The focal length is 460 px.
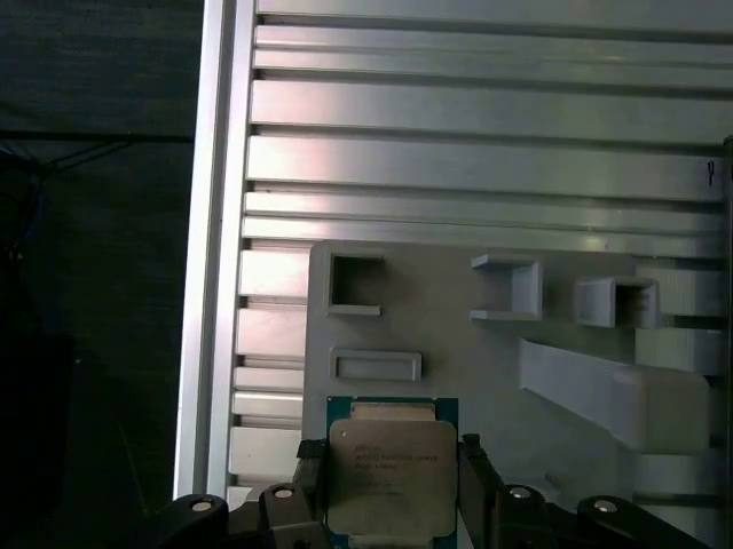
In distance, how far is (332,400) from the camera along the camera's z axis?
0.543 feet

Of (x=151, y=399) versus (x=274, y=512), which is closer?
(x=274, y=512)

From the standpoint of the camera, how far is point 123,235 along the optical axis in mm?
1183

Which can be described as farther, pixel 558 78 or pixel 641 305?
pixel 558 78

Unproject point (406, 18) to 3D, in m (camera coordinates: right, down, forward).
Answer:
(0.030, -0.184, 0.319)

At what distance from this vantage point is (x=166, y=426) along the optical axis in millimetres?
1147

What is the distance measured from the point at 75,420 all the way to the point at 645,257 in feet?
4.290

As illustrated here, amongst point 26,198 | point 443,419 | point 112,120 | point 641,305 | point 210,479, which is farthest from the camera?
point 112,120

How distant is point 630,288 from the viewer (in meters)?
0.273

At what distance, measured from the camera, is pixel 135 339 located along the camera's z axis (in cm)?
116.2

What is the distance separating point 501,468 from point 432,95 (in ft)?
0.840

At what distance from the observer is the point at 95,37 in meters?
1.225

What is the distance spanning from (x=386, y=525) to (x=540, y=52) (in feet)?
1.037

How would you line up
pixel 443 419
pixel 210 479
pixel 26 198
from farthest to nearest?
1. pixel 26 198
2. pixel 210 479
3. pixel 443 419

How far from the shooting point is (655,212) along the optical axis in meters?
0.310

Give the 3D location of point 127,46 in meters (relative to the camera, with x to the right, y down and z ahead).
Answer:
(-0.642, -0.634, 1.221)

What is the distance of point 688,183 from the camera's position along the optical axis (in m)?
0.311

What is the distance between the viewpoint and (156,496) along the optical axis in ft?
3.738

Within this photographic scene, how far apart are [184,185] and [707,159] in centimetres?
113.8

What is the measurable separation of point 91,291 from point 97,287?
20 millimetres

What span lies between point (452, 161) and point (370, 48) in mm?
99

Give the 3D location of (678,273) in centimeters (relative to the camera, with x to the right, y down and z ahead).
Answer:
(21.5, -0.4, 30.7)
